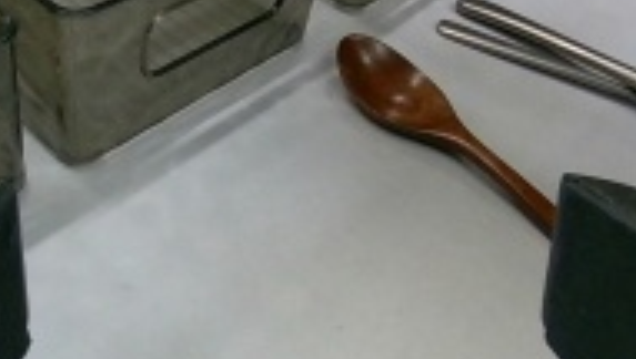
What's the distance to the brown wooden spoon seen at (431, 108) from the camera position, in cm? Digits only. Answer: 33.3
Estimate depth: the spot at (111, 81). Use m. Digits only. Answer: 0.264
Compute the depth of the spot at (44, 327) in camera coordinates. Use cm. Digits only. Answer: 23.4
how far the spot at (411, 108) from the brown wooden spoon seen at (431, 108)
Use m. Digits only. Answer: 0.009
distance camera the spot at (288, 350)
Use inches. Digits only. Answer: 9.9
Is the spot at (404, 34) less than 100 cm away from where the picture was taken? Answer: yes
